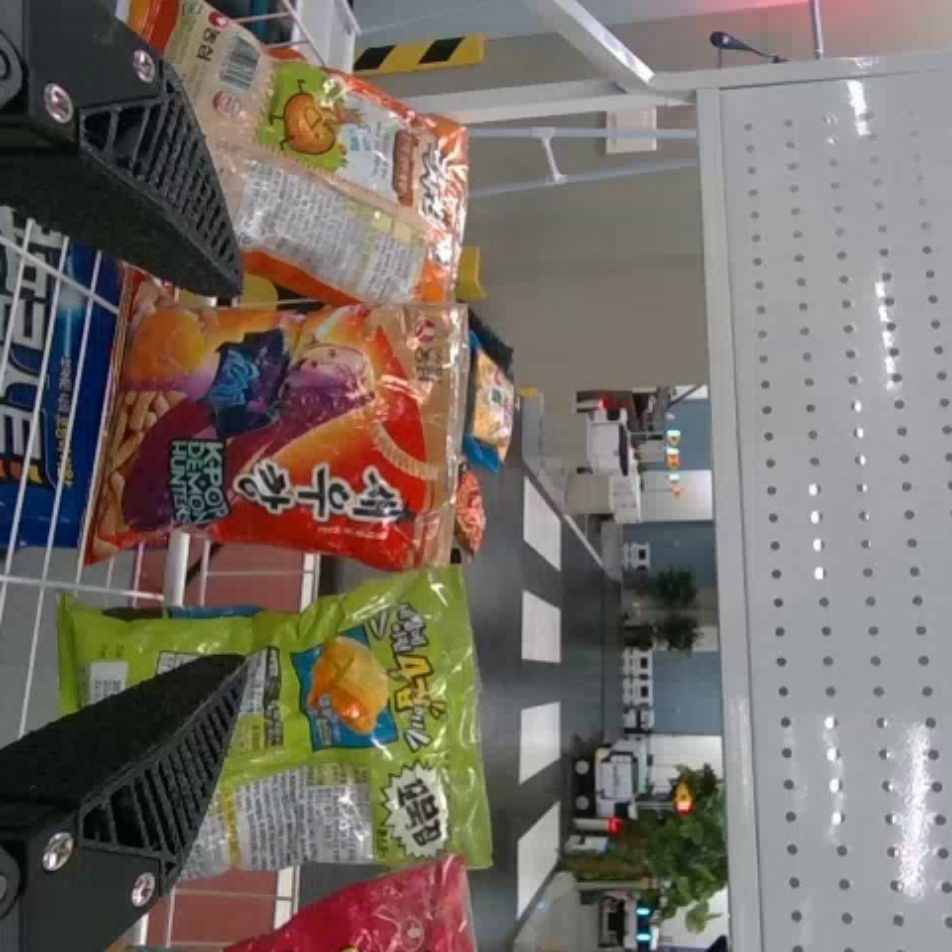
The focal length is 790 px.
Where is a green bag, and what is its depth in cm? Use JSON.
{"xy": [354, 764], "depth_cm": 40.1}
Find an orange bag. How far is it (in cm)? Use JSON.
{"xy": [346, 183], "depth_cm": 46.6}
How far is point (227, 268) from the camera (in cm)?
16.2
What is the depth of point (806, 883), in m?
0.375
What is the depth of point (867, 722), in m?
0.392
